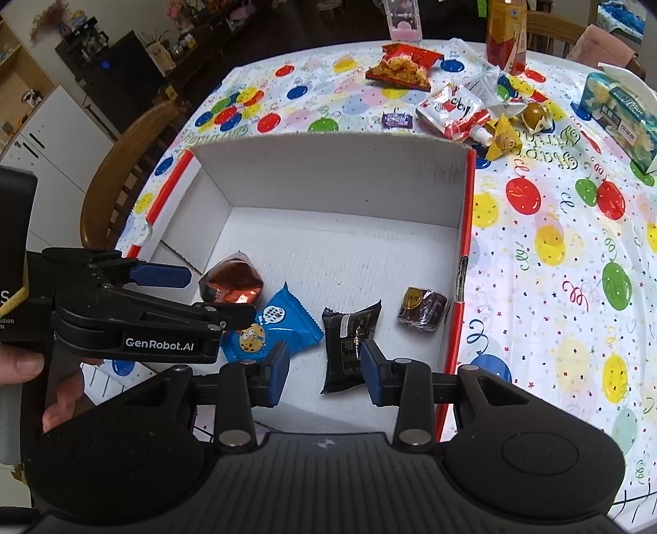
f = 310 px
- distance camera to the orange-red chip bag at (400, 68) (inches): 15
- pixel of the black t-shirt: Not visible.
- pixel (505, 263) distance from viewpoint (inches): 10
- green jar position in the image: Not in view.
- distance camera to the red-brown packet at (231, 283) (inches): 10
- far object pixel (311, 389) vs pixel (240, 95): pixel (240, 95)
- black packet pixel: (349, 341)
- pixel of the wooden chair: (122, 180)
